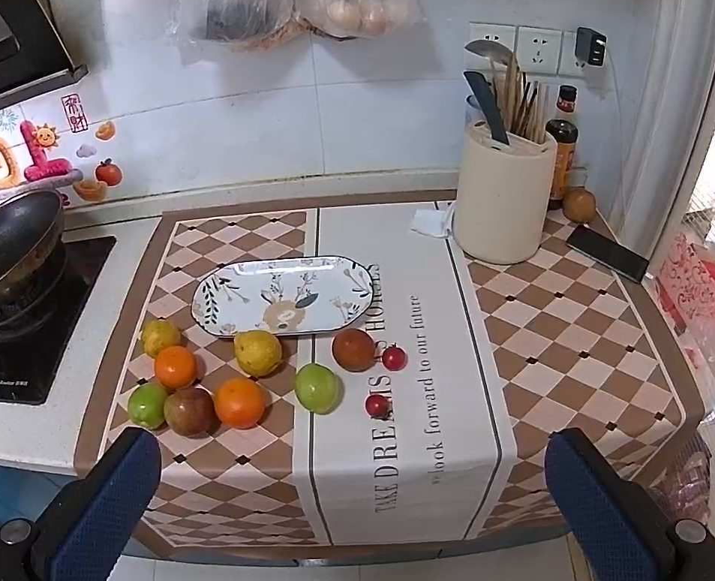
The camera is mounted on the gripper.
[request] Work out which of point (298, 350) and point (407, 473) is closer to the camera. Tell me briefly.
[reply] It looks like point (407, 473) is nearer.
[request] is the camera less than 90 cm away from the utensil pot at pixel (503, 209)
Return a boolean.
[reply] True
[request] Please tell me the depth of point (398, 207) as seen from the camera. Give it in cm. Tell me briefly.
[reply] 87.3 cm, roughly.
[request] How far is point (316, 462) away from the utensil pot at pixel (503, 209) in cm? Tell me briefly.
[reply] It's about 45.2 cm.
